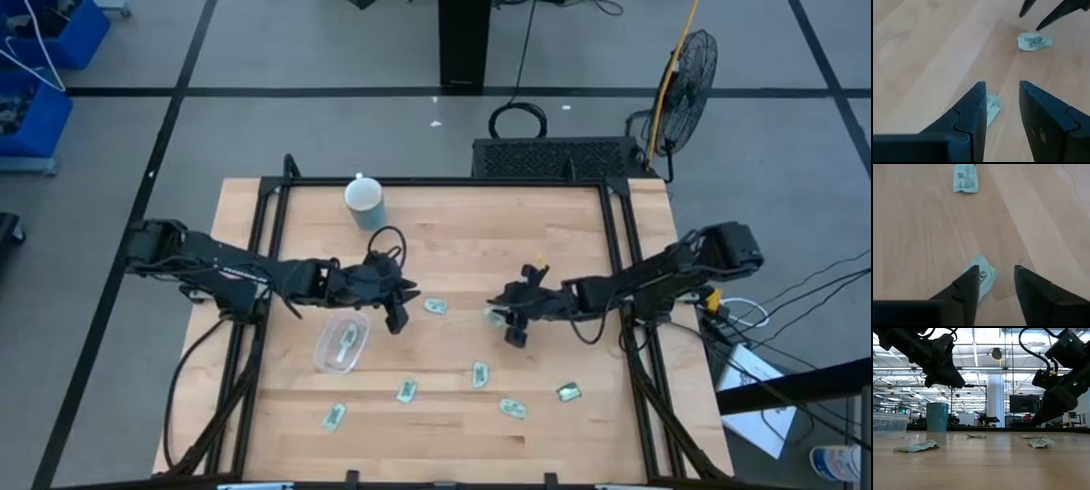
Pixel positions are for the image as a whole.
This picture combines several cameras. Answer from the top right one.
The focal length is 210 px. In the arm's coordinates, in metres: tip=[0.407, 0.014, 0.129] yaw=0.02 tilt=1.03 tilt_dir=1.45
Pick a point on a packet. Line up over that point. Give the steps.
Packet: at (992, 108)
Going straight down, the gripper lands at: (964, 146)
Error right in the image ≈ 0.030 m
Error up in the image ≈ 0.041 m
Image right, in the arm's axes = (cos(yaw), sin(yaw)) = (cos(0.02), sin(0.02)) = (1.000, 0.020)
Image up, in the arm's axes = (-sin(yaw), cos(yaw)) = (-0.020, 1.000)
Move = error right · image right + error up · image up = 0.030 · (1.000, 0.020) + 0.041 · (-0.020, 1.000) = (0.029, 0.042) m
New position = tip + move = (0.407, 0.014) + (0.029, 0.042) = (0.436, 0.056) m
Distance to move = √(0.029² + 0.042²) = 0.051 m
Lined up to begin with (within 0.02 m)? 0.051 ≥ 0.02, so no
